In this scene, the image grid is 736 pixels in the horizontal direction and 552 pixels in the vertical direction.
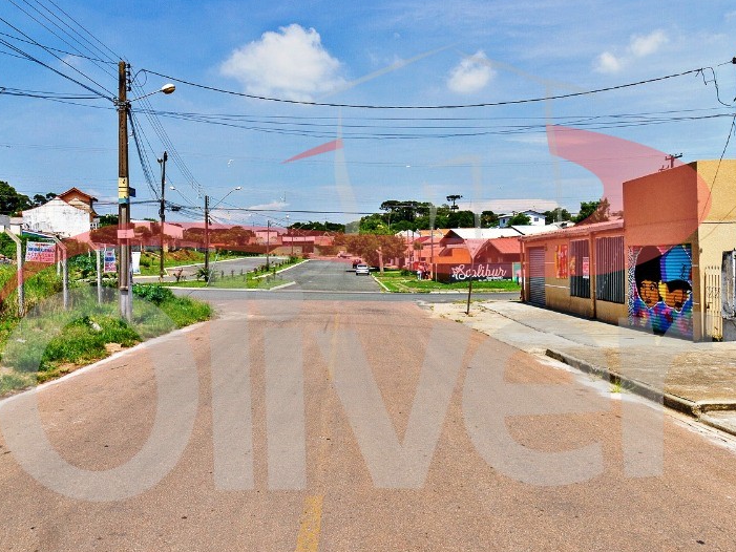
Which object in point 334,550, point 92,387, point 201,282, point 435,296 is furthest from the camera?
point 201,282

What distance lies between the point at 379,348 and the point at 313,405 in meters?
6.42

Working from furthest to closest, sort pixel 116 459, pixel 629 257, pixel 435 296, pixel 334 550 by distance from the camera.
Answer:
pixel 435 296
pixel 629 257
pixel 116 459
pixel 334 550

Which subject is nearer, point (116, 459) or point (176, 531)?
point (176, 531)

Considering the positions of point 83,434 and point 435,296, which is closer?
point 83,434

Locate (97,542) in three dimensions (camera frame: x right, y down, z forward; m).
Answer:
(-1.69, 1.66, 4.31)

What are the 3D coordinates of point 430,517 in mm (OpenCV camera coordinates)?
(427, 1658, 4811)

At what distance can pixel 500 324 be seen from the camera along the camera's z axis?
75.3 feet

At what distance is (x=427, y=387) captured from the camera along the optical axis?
10024 millimetres

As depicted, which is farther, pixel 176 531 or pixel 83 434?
pixel 83 434

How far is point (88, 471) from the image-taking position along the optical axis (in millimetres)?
5790

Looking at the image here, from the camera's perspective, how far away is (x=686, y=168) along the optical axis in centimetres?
1813

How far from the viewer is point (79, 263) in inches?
1282

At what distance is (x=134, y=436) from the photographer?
7.00 meters

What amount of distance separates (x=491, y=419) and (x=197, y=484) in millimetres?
3773

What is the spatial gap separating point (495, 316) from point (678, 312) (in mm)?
9031

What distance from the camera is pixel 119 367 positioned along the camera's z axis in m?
12.1

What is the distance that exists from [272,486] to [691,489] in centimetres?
332

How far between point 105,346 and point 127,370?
11.1ft

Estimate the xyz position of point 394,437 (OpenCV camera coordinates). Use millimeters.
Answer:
(256, 1612, 7001)

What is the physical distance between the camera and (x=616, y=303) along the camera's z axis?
74.0ft

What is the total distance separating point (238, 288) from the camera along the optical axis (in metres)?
45.8

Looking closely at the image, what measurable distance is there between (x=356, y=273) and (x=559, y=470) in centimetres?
7093
